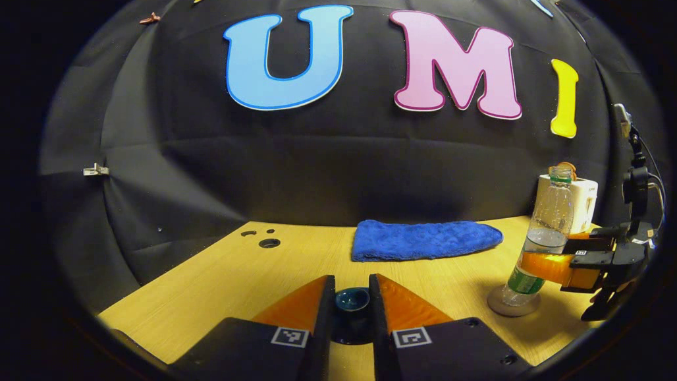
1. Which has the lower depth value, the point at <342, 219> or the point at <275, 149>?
point at <275, 149>
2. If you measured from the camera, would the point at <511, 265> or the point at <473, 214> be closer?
point at <511, 265>
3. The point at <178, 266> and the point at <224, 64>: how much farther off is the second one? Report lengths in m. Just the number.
0.063
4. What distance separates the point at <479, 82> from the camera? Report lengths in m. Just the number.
0.346
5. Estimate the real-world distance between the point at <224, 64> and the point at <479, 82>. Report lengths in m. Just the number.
0.618
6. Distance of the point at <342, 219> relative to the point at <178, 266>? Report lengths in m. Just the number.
0.429
